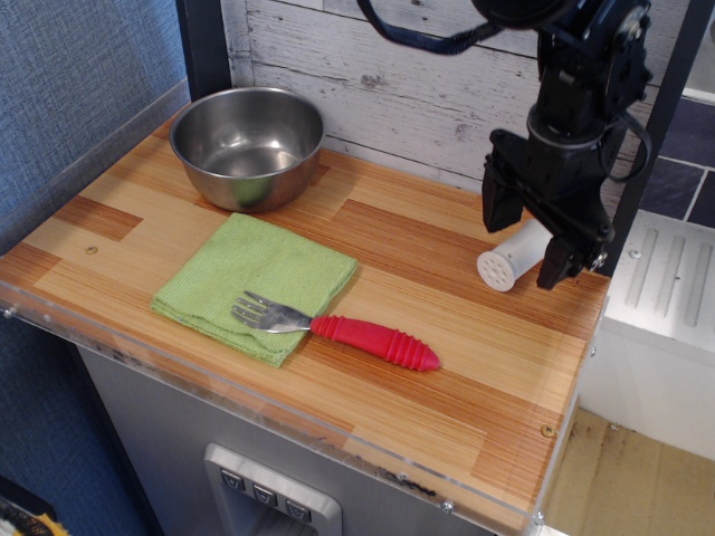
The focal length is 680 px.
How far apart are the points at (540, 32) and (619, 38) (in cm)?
4.3
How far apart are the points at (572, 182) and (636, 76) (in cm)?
7.0
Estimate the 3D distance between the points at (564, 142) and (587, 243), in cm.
6.8
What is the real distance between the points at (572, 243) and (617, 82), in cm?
9.9
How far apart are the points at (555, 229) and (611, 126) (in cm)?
6.9
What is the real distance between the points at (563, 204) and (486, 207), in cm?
7.0
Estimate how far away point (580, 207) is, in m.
0.38
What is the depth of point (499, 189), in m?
0.42
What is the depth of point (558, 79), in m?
0.33
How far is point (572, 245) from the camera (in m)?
0.38
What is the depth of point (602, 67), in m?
0.33
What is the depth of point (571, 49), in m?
0.34
